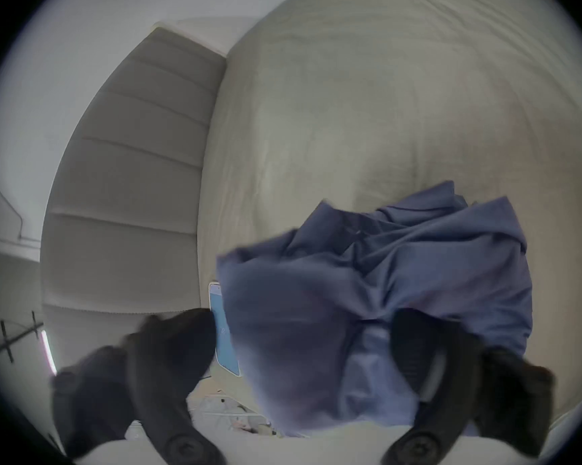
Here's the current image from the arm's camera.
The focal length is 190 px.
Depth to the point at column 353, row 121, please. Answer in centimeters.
16.6
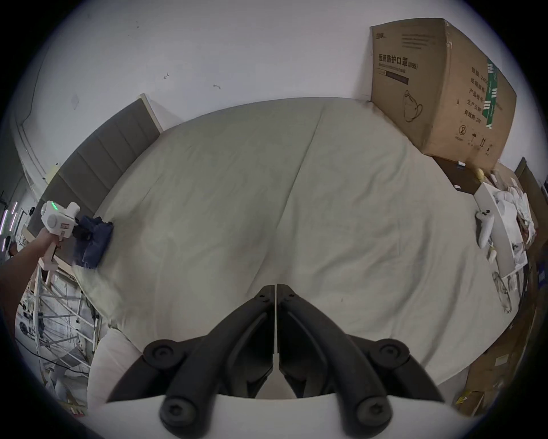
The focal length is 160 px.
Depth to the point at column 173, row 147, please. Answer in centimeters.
63.7
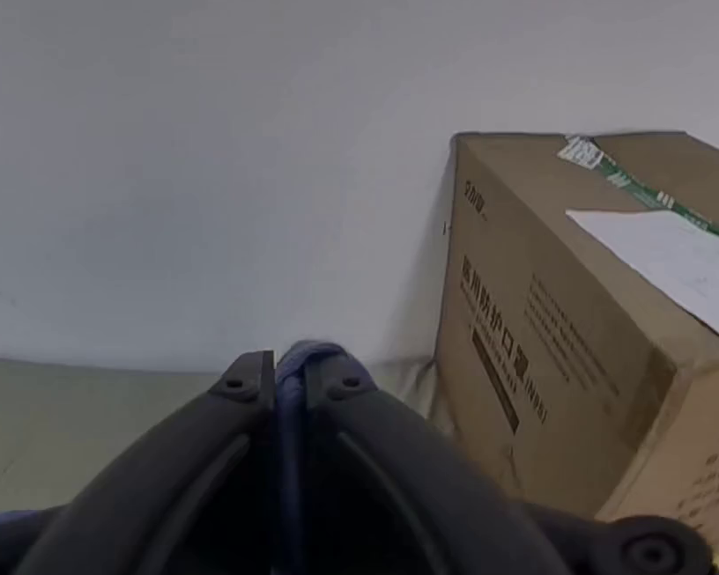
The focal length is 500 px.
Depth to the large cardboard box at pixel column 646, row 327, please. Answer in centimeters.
40.7
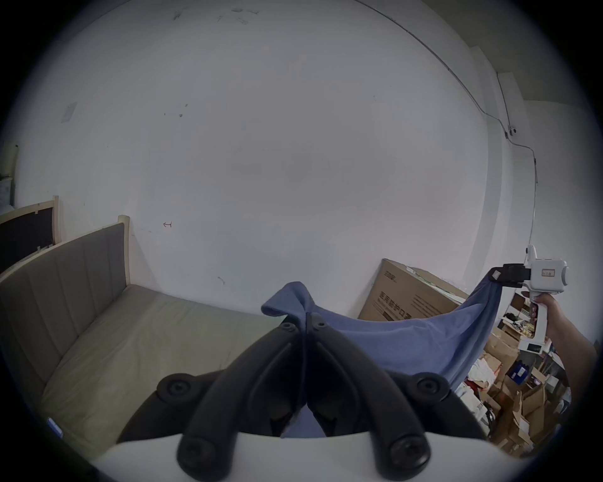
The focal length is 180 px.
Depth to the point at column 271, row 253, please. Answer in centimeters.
90.2
